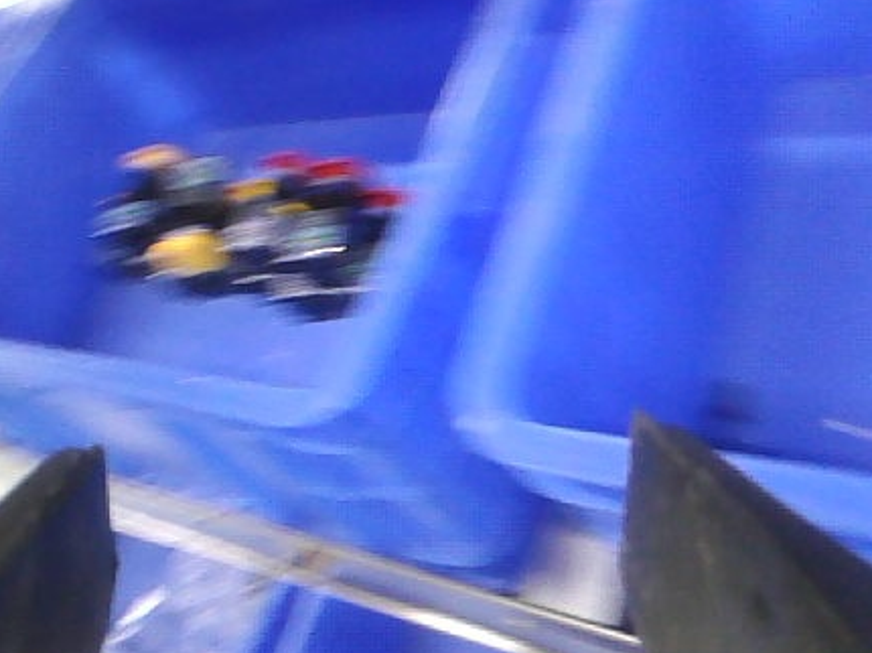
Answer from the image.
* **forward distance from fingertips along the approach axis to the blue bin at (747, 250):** 34.6 cm
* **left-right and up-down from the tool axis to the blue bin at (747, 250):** right by 18.4 cm, then down by 10.2 cm
